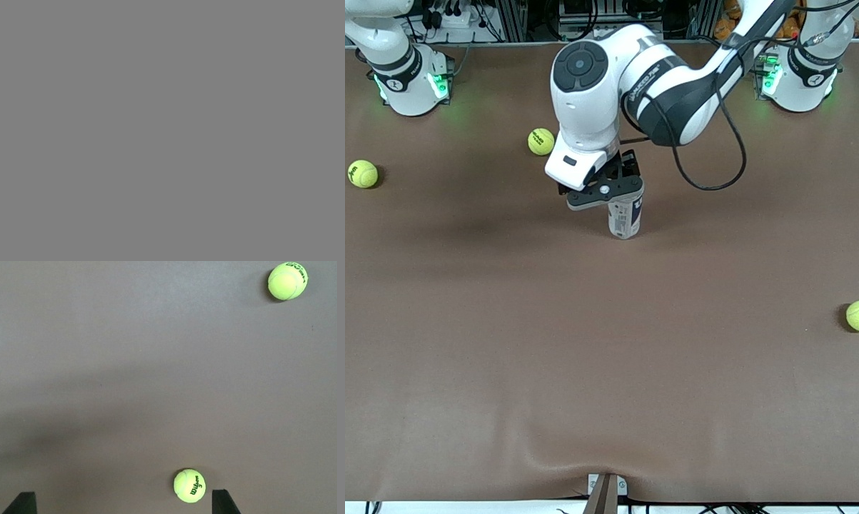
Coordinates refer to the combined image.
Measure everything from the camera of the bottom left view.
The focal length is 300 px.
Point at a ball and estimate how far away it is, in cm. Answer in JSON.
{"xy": [189, 486], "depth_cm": 61.2}
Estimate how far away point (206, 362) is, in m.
0.613
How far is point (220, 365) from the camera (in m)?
0.614
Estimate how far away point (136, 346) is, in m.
0.609
